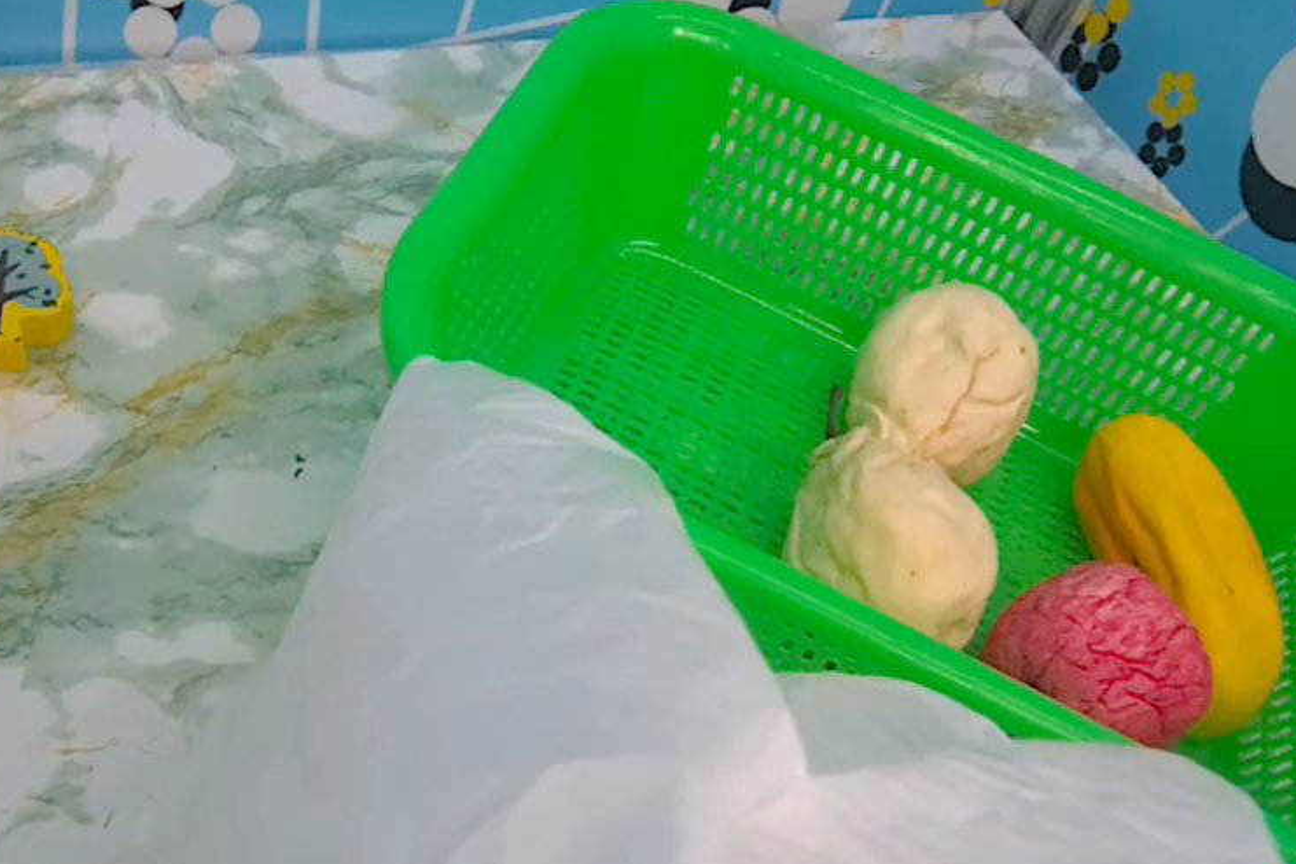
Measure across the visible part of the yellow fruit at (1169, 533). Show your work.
Actual size: about 12.0 cm
Edges: (1111, 421), (1260, 708)
Apparent size = sqrt((1260 - 1111)^2 + (708 - 421)^2) = 323 px
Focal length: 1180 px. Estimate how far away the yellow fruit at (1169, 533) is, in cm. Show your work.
Depth = focal length * actual size / apparent size = 1180 * 12.0 / 323 = 43.8 cm
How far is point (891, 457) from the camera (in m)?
0.42
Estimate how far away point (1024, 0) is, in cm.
79.8
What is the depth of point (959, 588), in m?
0.40
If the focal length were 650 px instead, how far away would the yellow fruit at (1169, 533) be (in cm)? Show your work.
Depth = focal length * actual size / apparent size = 650 * 12.0 / 323 = 24.1 cm
